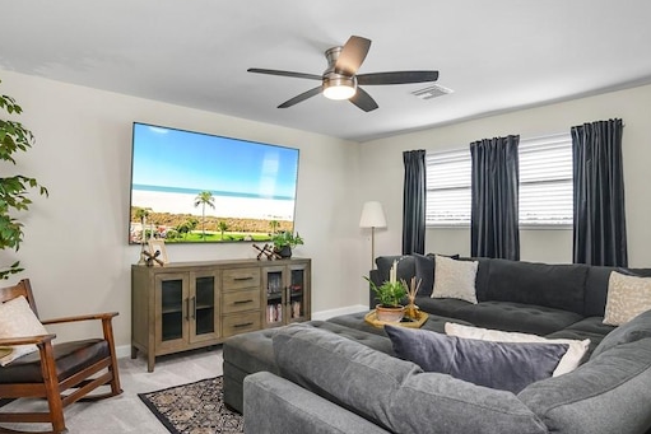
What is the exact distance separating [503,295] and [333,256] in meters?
2.33

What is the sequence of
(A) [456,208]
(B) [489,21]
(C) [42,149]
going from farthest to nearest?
(A) [456,208] > (C) [42,149] > (B) [489,21]

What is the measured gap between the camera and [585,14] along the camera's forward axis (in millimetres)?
2489

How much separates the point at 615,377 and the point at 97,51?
131 inches

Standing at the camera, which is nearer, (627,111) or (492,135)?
(627,111)

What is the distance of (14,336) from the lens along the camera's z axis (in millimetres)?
2352

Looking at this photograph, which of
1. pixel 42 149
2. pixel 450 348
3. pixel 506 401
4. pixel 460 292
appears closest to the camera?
pixel 506 401

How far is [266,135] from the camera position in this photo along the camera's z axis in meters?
4.89

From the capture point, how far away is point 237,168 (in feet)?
14.3

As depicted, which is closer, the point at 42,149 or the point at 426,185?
the point at 42,149

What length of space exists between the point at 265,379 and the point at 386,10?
208 centimetres

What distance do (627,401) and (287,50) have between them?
2.62 m

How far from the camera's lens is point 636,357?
4.01 ft

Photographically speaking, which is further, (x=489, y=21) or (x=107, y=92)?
(x=107, y=92)

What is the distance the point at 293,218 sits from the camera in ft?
16.5

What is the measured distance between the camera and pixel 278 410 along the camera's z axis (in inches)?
52.3

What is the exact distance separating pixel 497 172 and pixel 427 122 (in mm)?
1001

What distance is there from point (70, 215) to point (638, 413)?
3886mm

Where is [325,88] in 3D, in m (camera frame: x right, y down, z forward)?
(-0.01, -0.84, 2.69)

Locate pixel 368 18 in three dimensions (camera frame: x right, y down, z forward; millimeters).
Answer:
(249, -1174, 2451)

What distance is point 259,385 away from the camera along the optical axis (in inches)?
56.8

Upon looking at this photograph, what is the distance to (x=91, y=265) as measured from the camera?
11.6ft

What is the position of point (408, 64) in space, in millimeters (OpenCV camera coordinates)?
(615, -1151, 3138)
